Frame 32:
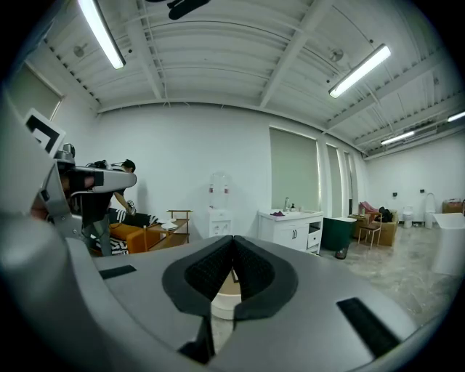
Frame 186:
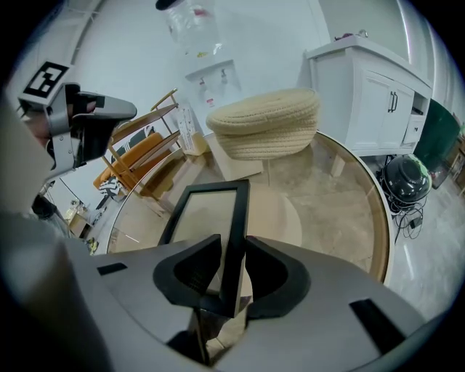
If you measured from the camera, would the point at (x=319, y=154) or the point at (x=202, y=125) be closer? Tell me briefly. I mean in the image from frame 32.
Looks like the point at (x=202, y=125).
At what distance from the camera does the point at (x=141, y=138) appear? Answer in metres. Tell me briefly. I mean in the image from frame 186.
Approximately 1.07 m.
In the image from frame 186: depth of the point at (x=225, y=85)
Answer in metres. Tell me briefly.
0.44 m from the camera.
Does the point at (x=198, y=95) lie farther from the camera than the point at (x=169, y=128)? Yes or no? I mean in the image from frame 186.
no
